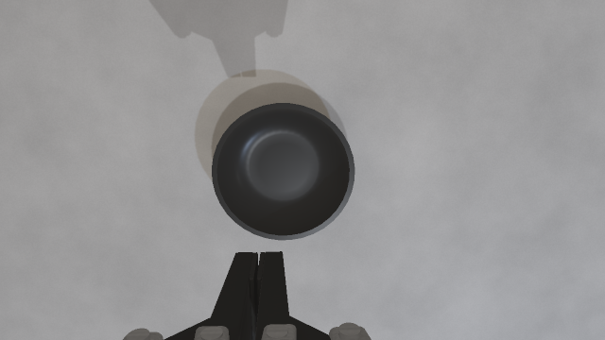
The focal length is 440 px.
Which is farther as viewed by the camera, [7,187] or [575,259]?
[575,259]

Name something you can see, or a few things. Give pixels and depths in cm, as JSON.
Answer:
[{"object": "bowl", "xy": [283, 171], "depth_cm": 25.8}]

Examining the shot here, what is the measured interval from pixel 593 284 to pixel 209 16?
0.297 meters

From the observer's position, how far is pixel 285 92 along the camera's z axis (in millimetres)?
250

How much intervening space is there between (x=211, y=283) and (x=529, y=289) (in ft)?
0.691

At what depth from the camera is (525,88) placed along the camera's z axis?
0.831 ft

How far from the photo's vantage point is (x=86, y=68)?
243 mm

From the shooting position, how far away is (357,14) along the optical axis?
0.239 m

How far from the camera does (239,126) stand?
23.7 cm

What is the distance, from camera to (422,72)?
249 mm

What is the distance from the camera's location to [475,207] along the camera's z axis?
0.895ft

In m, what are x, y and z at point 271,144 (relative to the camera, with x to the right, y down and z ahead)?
(-0.018, -0.015, 0.253)

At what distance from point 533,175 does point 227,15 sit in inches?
8.09

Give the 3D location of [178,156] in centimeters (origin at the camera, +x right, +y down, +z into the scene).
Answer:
(-7.4, -0.8, 25.8)

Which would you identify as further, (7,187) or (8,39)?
(7,187)

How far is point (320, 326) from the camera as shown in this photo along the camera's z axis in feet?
0.960

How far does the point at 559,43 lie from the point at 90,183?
28.5 cm

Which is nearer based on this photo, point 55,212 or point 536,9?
point 536,9
